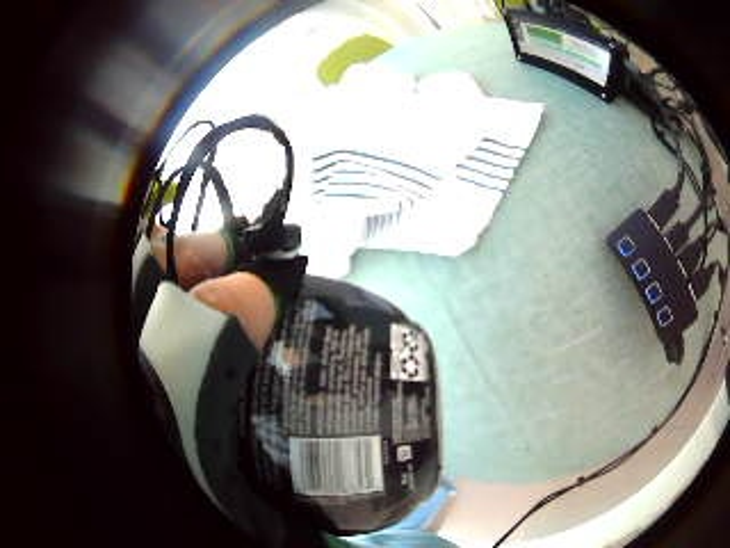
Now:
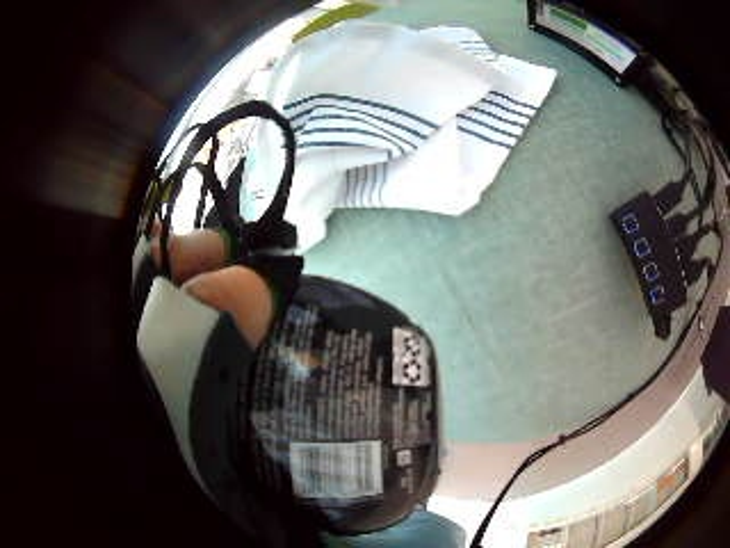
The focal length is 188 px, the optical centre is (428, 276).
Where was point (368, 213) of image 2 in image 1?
[385, 255]
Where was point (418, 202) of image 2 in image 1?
[424, 244]
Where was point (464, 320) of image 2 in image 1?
[467, 354]
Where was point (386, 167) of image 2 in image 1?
[399, 216]
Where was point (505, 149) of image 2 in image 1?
[498, 192]
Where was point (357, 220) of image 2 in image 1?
[376, 260]
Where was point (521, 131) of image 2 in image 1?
[512, 173]
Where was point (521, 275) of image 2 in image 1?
[519, 309]
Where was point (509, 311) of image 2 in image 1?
[510, 345]
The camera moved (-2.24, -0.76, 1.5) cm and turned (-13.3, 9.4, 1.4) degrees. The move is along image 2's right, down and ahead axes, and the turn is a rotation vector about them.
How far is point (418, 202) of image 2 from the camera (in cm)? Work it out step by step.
In image 1: (424, 244)
Lens distortion: small
With the camera's turn undone = (424, 244) rotated by (13.3, -9.4, -1.4) degrees = (390, 196)
Disparity in x = 390 − 418 = -28 px
Pixels from centre = 390 − 428 = -38 px
Depth = (focal length × move right − pixels from centre × move ahead) / disparity = (188 × (-2.24) − (-38) × 1.5) / (-28) = (-421.12 − (-57)) / (-28) = -364.12 / (-28) = 13.0 cm
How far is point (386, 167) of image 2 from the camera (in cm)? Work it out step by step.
In image 1: (399, 216)
Lens distortion: too large to triangulate
Depth by eye ≈ 14.0 cm
